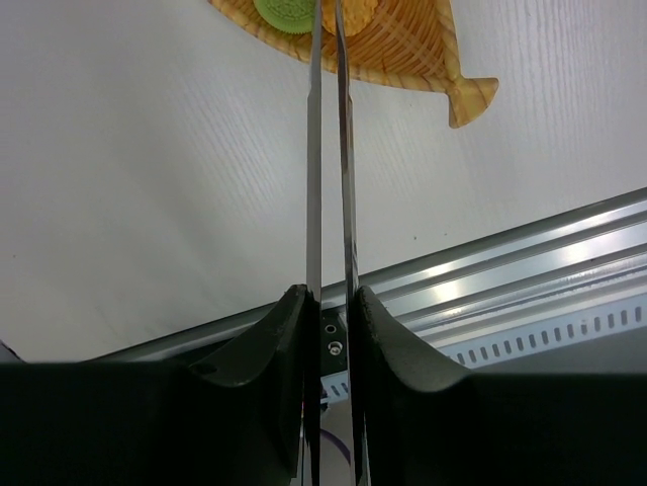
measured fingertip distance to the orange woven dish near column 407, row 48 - 147 mm
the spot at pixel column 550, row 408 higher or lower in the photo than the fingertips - lower
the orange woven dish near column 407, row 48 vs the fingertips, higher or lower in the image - higher
